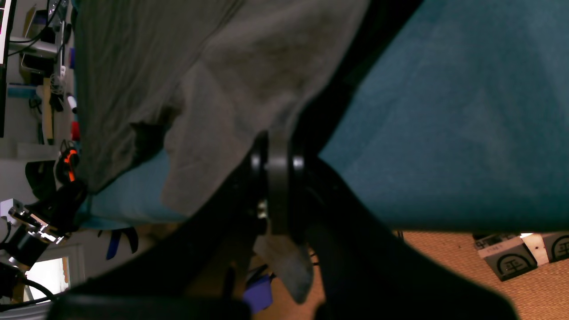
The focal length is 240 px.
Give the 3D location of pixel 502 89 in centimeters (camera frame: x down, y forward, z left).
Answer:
(-2.0, 6.8, -6.2)

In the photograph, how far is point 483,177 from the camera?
0.072 metres

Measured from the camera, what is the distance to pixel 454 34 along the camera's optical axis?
7.6cm

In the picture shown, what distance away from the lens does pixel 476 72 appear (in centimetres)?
7.2

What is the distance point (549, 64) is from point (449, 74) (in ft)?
0.074

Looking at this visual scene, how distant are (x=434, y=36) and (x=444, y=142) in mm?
35

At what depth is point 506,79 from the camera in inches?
2.67

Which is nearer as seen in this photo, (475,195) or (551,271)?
(475,195)

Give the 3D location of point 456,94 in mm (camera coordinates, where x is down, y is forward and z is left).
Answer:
(-21, 76, -54)

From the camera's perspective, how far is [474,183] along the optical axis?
0.242ft

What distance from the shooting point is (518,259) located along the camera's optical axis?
1.913 ft

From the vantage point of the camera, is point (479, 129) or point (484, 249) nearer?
point (479, 129)

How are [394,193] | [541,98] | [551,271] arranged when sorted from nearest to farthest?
[541,98] → [394,193] → [551,271]

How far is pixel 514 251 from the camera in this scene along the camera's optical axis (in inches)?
23.10

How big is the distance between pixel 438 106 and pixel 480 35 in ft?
0.073

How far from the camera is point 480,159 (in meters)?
0.072

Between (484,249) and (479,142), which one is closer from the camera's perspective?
(479,142)

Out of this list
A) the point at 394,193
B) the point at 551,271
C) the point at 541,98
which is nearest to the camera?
the point at 541,98

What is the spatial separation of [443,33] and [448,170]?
4.4 centimetres

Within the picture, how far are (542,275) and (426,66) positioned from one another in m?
0.839

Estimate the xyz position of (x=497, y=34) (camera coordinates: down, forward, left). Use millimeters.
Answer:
(-36, 69, -61)

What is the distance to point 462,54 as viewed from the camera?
74 mm
